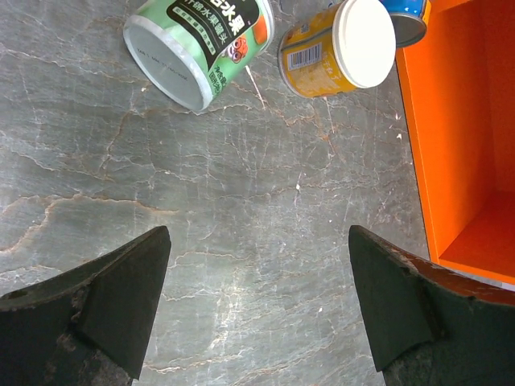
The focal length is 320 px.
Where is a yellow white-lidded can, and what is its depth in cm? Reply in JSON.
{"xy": [336, 52], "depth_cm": 22.4}
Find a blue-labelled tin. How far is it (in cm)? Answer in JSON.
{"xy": [410, 14], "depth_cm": 28.1}
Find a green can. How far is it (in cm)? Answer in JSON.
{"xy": [190, 44], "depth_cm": 16.4}
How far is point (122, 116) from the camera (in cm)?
20.7
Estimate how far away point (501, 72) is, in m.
0.487
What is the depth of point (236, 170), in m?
0.262
